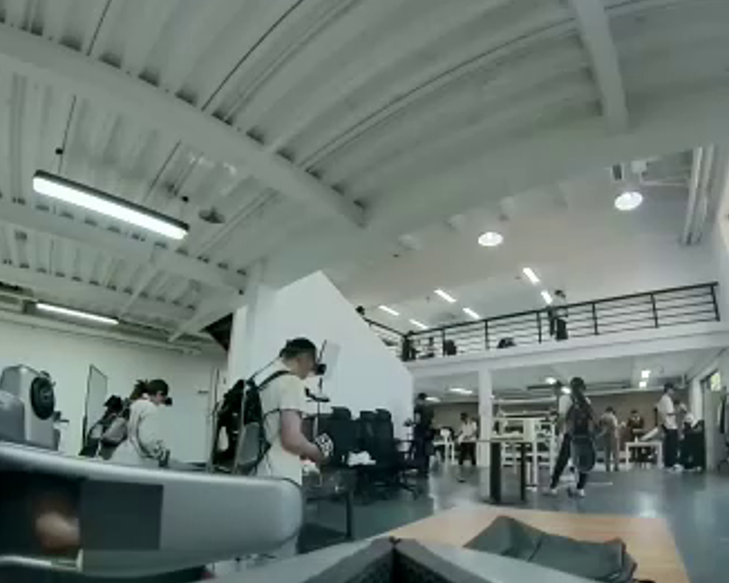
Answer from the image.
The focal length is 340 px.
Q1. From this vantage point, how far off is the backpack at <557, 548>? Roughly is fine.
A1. From where the picture was taken, the backpack at <557, 548> is about 0.68 m away.

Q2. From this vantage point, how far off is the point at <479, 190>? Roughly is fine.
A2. From where the picture was taken, the point at <479, 190> is about 2.25 m away.

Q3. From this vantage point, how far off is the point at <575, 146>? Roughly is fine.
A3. From where the picture was taken, the point at <575, 146> is about 1.82 m away.

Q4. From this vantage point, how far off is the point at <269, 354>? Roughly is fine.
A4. From where the picture was taken, the point at <269, 354> is about 3.77 m away.

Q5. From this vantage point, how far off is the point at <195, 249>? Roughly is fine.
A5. From where the picture was taken, the point at <195, 249> is about 3.57 m away.

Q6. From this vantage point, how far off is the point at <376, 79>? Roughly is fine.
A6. From where the picture was taken, the point at <376, 79> is about 1.83 m away.

